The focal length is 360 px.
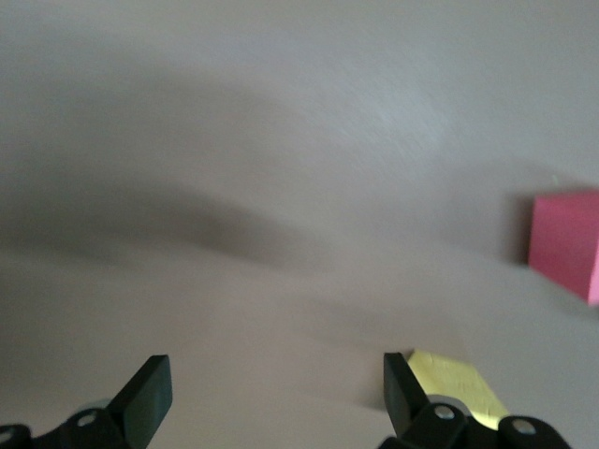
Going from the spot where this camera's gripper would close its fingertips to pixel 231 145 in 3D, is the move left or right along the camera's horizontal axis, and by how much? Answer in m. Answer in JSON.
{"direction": "left", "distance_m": 0.036}

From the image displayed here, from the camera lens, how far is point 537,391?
339 mm

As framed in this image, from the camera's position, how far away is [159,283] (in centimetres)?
26.8

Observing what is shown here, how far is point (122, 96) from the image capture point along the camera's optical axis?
225 mm

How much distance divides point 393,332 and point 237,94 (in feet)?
0.727

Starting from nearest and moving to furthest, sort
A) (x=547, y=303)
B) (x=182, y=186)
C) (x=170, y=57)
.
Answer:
(x=170, y=57)
(x=182, y=186)
(x=547, y=303)

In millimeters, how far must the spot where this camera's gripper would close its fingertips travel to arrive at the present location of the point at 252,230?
116

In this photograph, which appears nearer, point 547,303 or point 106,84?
point 106,84

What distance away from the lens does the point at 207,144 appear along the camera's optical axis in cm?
23.9

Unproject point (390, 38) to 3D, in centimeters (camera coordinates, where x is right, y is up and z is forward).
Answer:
(5.7, 11.9, 22.9)

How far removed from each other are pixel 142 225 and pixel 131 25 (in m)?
0.126

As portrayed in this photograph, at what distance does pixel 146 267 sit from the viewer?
10.35 inches

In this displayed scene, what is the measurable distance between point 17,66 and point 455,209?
0.302 meters

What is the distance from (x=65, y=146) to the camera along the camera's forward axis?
0.231m

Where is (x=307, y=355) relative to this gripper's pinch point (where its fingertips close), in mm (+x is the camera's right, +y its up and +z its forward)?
(16, -49, 138)

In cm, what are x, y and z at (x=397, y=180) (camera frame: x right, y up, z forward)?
(6.8, 3.3, 25.9)

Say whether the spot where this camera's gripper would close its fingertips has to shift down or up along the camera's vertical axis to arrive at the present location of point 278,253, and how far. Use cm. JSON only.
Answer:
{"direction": "up", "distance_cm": 3.9}

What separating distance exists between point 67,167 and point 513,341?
1.240ft

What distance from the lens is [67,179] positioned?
23.8 centimetres

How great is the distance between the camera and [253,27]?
220mm

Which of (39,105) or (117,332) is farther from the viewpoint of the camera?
(117,332)

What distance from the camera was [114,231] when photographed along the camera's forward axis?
25.3 cm

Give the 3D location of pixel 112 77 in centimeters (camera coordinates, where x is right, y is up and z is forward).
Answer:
(-11.6, 9.2, 22.1)

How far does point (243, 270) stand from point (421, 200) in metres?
0.142

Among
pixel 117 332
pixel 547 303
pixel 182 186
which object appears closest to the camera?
pixel 182 186

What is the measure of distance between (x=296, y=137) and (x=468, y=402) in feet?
0.768

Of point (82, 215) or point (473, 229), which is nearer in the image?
point (82, 215)
